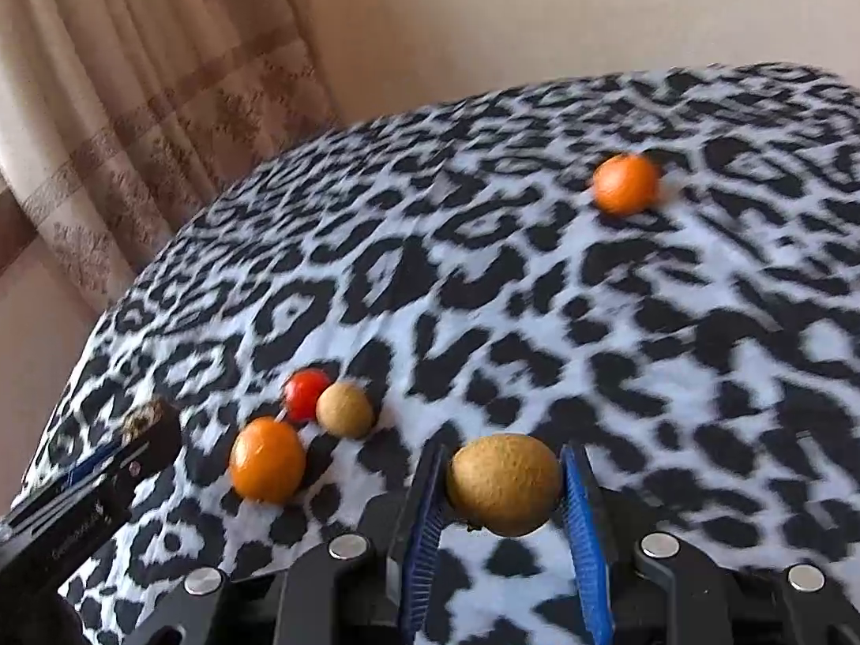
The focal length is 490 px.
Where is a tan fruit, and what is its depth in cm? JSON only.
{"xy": [503, 482], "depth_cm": 10.6}
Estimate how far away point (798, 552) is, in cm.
13.6
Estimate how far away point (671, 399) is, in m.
0.195
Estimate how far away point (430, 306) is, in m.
0.274
